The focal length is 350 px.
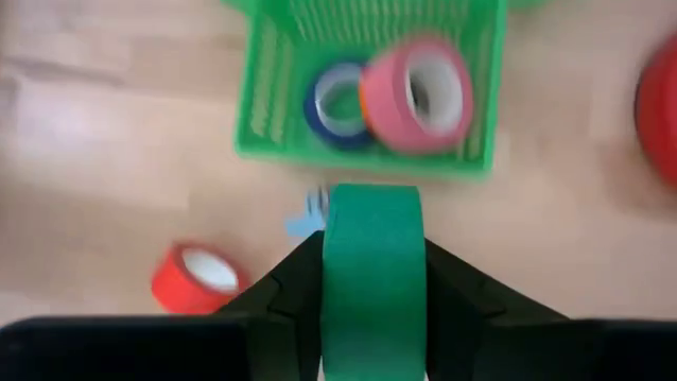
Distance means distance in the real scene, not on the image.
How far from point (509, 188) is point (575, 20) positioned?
127mm

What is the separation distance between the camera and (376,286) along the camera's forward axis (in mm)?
80

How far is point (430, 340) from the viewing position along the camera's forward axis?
0.270 ft

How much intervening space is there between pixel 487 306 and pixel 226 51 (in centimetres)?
28.4

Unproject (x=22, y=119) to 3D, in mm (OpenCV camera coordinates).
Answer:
(-289, -65, 311)

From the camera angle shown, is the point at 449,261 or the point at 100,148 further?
the point at 100,148

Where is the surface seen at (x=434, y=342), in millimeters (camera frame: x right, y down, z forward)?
(22, 36, 80)

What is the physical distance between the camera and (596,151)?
232mm

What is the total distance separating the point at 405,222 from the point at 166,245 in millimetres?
250

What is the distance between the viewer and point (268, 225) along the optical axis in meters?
0.266

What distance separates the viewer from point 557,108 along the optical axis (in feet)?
0.779

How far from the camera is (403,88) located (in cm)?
17.7

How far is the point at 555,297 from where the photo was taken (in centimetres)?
23.0

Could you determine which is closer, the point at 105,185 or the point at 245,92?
the point at 245,92

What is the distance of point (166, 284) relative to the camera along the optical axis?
21.3cm

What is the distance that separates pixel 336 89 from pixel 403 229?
183mm

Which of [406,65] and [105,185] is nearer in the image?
[406,65]

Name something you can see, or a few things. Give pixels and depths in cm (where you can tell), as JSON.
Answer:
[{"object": "green tape roll", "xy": [370, 243], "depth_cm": 8.4}, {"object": "blue roll", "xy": [336, 103], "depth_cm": 25.2}, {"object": "pink roll", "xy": [415, 92], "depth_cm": 19.7}, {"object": "green basket", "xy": [472, 126], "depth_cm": 20.4}, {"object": "outer band", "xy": [334, 264]}]
